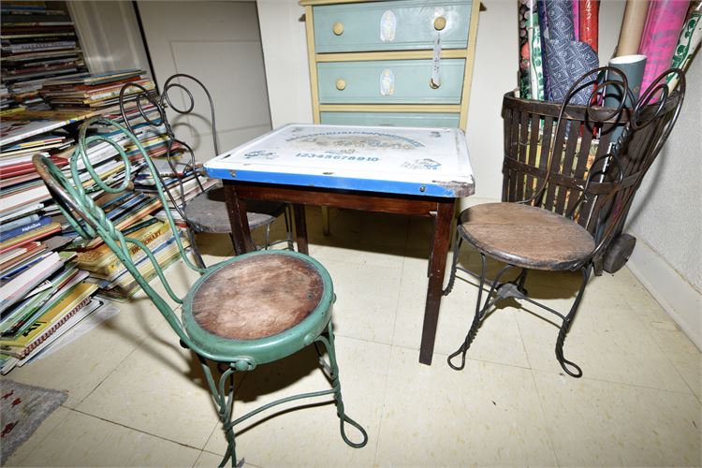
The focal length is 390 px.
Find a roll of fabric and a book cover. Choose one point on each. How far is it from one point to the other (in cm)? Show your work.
Roll of fabric: at (618, 92), depth ≈ 86.8 cm
Book cover: at (109, 256), depth ≈ 106.3 cm
Offset in the image plane ≈ 130.1 cm
Depth offset = 106.3 - 86.8 = 19.5 cm
Distance = √(offset in the image plane² + depth offset²) = √(130.1² + 19.5²) = 131.6 cm
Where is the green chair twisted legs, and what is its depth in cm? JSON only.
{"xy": [219, 298], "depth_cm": 64.6}
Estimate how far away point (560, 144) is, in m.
0.925
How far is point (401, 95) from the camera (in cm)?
117.7
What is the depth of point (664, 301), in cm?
101.9
